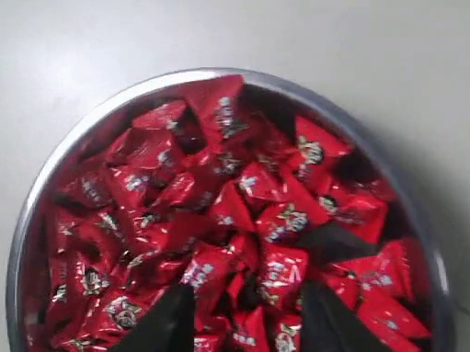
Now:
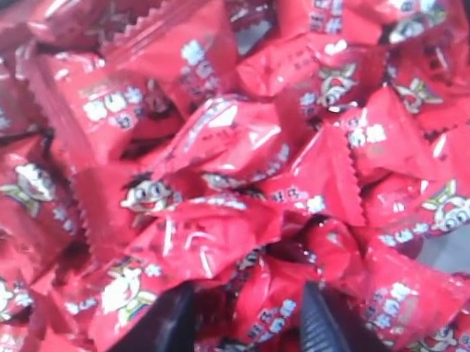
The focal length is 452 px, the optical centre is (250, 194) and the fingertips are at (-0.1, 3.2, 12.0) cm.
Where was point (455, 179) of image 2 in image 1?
[293, 201]
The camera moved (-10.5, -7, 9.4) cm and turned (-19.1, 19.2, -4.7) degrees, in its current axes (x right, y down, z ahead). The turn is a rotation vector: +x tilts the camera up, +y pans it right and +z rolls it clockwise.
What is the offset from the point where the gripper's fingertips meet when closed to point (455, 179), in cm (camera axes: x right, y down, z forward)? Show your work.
Match in image 1: (293, 201)
Lens distortion: small
Corrected for the turn = (293, 201) rotated by (19.1, -19.2, 4.7) degrees = (142, 39)
Shift in x = 142 - 455 = -313 px
Pixels from centre = 142 - 250 = -108 px
Depth = (focal length * move right - pixels from centre * move ahead) / shift = (452 * (-10.5) - (-108) * 9.4) / (-313) = (-4746 - (-1015.2)) / (-313) = -3730.8 / (-313) = 11.9 cm
Right of the camera = (x - centre x) * depth / focal length = (455 - 250) * 11.9 / 452 = 5.4 cm
Down from the camera = (y - centre y) * depth / focal length = (179 - 194) * 11.9 / 452 = -0.4 cm
From the fingertips = (right, down, depth) - fingertips = (5.4, -0.4, 11.9) - (-0.1, 3.2, 12.0) = (5.5, -3.6, -0.1) cm
Would closing now pinch that exact spot? no
